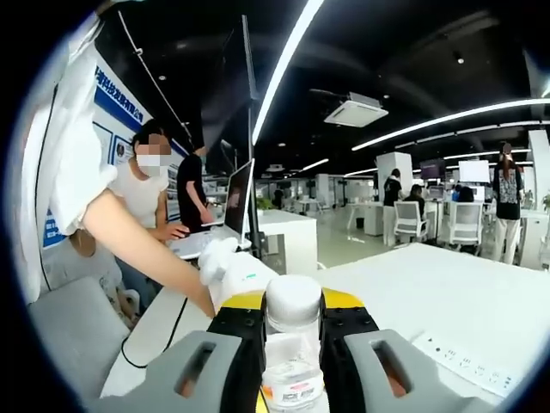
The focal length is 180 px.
Of the spot at (299, 194) and the spot at (291, 111), the one sitting further away is the spot at (299, 194).
Looking through the camera, the spot at (337, 119) is about 3.04 m away.
The distance from the spot at (339, 299) to the spot at (299, 194) is 5.15 m.
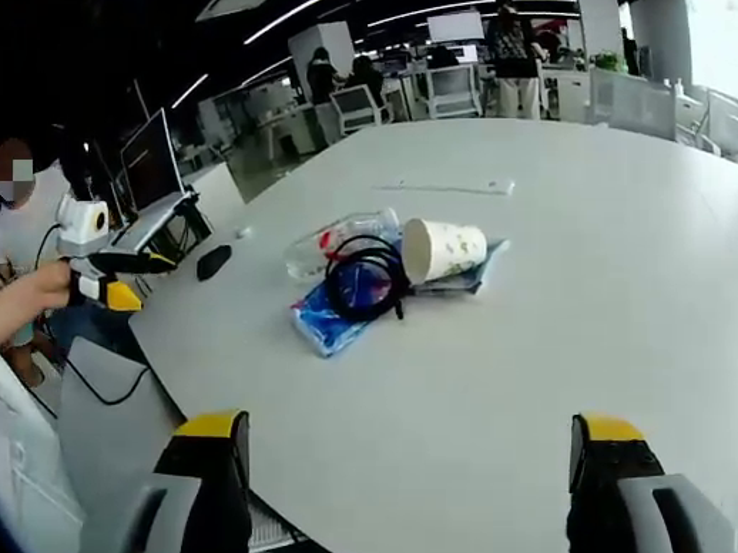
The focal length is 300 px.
Of the spot at (268, 399) and the spot at (291, 456), the one sitting further away is the spot at (268, 399).
Looking through the camera, the spot at (439, 455) is about 0.21 m away.
The distance from the spot at (613, 331) to the spot at (439, 455) is 0.22 m.
